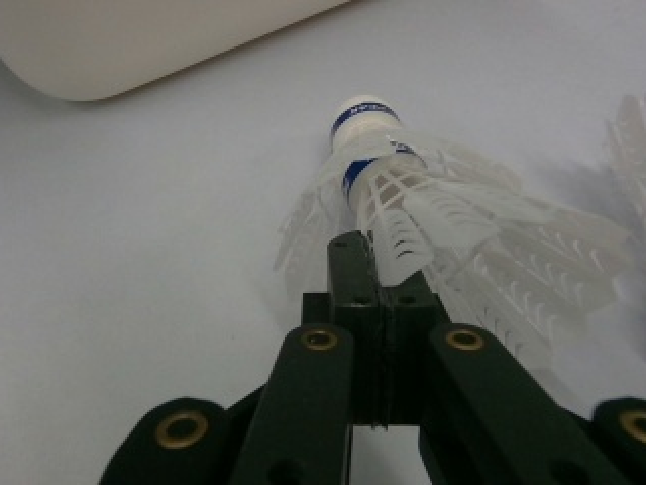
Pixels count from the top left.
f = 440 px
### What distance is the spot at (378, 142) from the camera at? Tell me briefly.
Relative to the camera, the spot at (378, 142) sits at a depth of 12.4 cm.

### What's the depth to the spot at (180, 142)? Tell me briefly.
The spot at (180, 142) has a depth from the camera of 17.5 cm.

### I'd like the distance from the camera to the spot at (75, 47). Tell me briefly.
The depth of the spot at (75, 47) is 16.1 cm.

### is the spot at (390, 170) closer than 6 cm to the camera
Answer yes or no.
No

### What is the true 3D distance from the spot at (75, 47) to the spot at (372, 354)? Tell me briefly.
A string stretched from the spot at (75, 47) to the spot at (372, 354) would measure 15.9 cm.

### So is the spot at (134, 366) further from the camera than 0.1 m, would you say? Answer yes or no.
Yes

